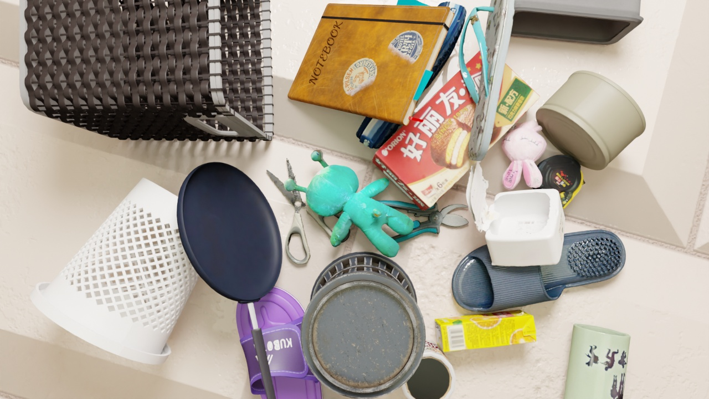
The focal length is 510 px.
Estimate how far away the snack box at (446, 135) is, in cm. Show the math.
Edges: (395, 185), (512, 69)
Physical size parallel to the image plane ≈ 24.3 cm
Size in pixels = √((512 − 395)² + (185 − 69)²) = 165 px
Distance = focal length × physical size ÷ size in pixels = 510 × 24.3 ÷ 165 = 75.1 cm
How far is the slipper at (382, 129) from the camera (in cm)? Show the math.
Edges: (424, 3), (378, 148)
Physical size parallel to the image plane ≈ 22.2 cm
Size in pixels = √((424 − 378)² + (148 − 3)²) = 152 px
Distance = focal length × physical size ÷ size in pixels = 510 × 22.2 ÷ 152 = 74.5 cm
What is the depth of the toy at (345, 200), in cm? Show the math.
Edges: (313, 150), (407, 234)
Physical size parallel to the image plane ≈ 18.4 cm
Size in pixels = √((407 − 313)² + (234 − 150)²) = 126 px
Distance = focal length × physical size ÷ size in pixels = 510 × 18.4 ÷ 126 = 74.5 cm
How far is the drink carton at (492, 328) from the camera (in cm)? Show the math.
Edges: (436, 335), (535, 325)
Physical size parallel to the image plane ≈ 14.6 cm
Size in pixels = √((535 − 436)² + (335 − 325)²) = 100 px
Distance = focal length × physical size ÷ size in pixels = 510 × 14.6 ÷ 100 = 74.5 cm
